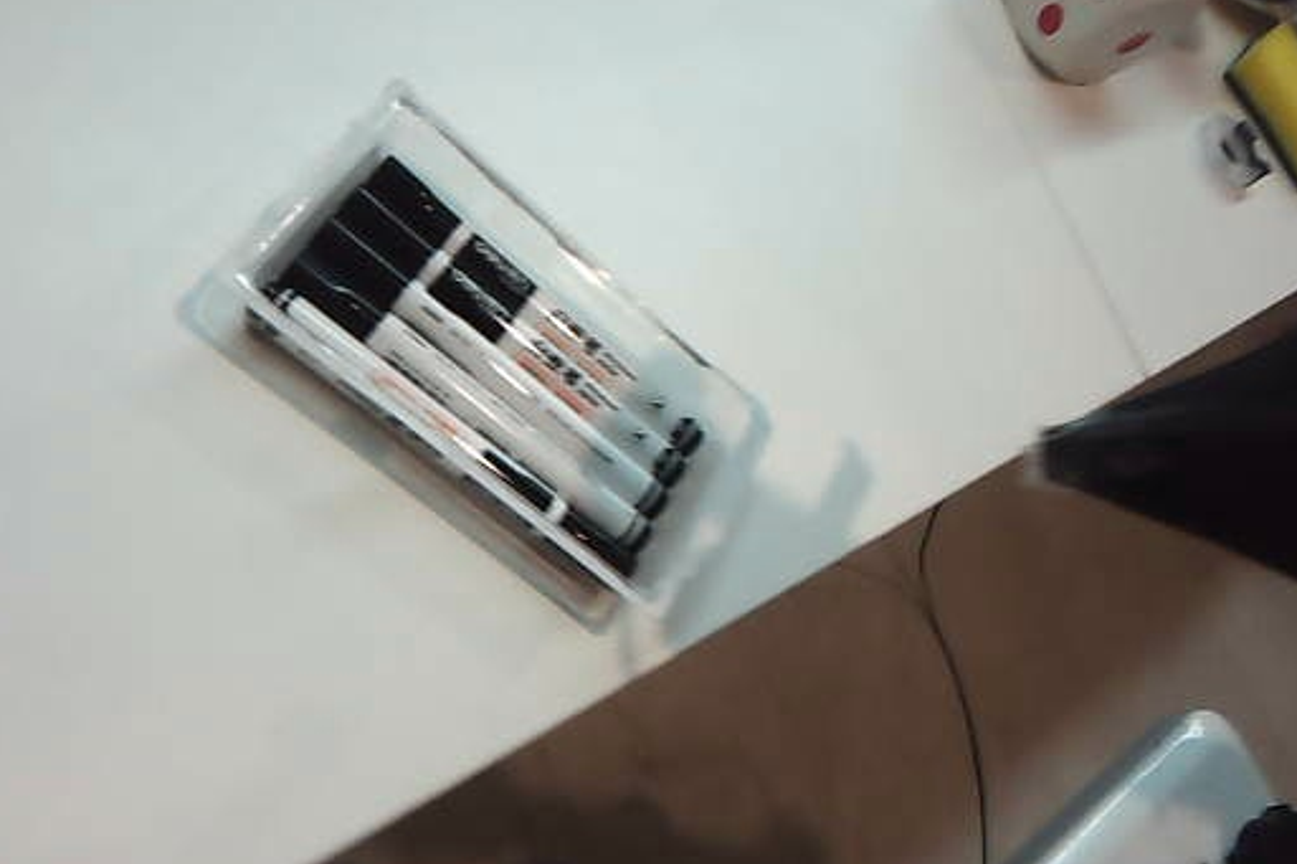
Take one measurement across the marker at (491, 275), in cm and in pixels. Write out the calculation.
Actual size: about 14.0 cm
Edges: (373, 173), (691, 449)
Apparent size = sqrt((691 - 373)^2 + (449 - 173)^2) = 421 px
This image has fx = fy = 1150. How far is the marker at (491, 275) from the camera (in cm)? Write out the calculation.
Depth = focal length * actual size / apparent size = 1150 * 14.0 / 421 = 38.2 cm
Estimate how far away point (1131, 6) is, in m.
0.613
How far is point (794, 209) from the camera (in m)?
0.509
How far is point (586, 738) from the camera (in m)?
1.218
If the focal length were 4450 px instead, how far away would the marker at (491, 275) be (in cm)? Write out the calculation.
Depth = focal length * actual size / apparent size = 4450 * 14.0 / 421 = 148.0 cm
